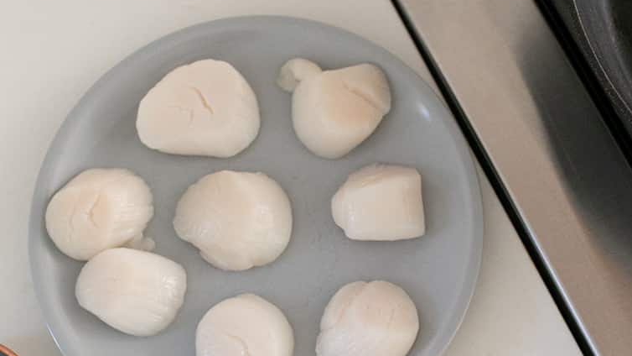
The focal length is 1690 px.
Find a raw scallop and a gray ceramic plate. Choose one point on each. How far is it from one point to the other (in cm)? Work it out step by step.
Raw scallop: at (199, 111), depth ≈ 80.4 cm
Gray ceramic plate: at (304, 262), depth ≈ 80.8 cm
Gap in the image plane ≈ 8.7 cm
Depth gap = 80.8 - 80.4 = 0.4 cm
Straight-line distance = √(gap in the image plane² + depth gap²) = √(8.7² + 0.4²) = 8.7 cm
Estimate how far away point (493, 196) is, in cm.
82.8
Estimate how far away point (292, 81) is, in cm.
82.6
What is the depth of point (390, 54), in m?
0.826
